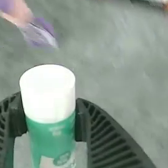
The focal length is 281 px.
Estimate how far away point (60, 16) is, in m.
0.296
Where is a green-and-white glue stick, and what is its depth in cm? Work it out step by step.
Location: (49, 139)
Opposite edges: (29, 137), (74, 135)
Size in pixels = sqrt((74 - 29)^2 + (137 - 135)^2) = 45 px
Physical size: about 2.0 cm
Depth = focal length * physical size / size in pixels = 281 * 2.0 / 45 = 12.5 cm
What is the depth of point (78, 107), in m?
0.125
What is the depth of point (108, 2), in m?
0.297
